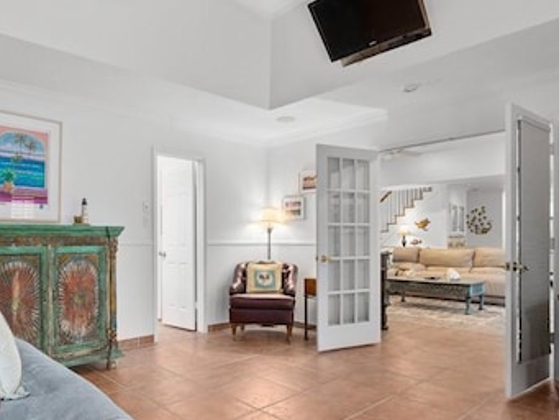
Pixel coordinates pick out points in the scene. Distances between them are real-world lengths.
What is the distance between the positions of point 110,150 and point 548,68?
12.4ft

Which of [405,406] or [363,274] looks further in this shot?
[363,274]

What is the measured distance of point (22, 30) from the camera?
2635mm

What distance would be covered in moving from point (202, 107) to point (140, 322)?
88.2 inches

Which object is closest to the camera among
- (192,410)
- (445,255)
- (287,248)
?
(192,410)

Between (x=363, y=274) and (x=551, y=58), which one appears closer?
(x=551, y=58)

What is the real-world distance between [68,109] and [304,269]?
3204 millimetres

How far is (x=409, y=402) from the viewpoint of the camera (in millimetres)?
2926

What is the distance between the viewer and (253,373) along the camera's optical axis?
346 centimetres

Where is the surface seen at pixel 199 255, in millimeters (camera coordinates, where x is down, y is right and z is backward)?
(556, -984, -5086)

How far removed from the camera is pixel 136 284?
4272 millimetres

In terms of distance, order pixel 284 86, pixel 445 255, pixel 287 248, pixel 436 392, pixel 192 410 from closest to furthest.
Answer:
pixel 192 410 → pixel 436 392 → pixel 284 86 → pixel 287 248 → pixel 445 255

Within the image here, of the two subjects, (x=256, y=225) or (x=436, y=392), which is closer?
(x=436, y=392)

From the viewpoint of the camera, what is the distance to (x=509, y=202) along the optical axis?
10.4ft

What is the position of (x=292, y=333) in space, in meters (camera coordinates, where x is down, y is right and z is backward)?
(1.47, 0.13, -5.03)

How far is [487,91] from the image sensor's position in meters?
4.08

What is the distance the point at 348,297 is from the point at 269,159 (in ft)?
7.35

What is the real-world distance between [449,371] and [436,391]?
58 centimetres

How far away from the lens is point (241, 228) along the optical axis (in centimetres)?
548

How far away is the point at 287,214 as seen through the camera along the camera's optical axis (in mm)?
5581

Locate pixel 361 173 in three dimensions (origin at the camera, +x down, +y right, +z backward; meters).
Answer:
(-0.37, 0.84, -4.77)

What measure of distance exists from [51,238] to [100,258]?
17.7 inches

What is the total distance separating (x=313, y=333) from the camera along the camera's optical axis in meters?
5.13
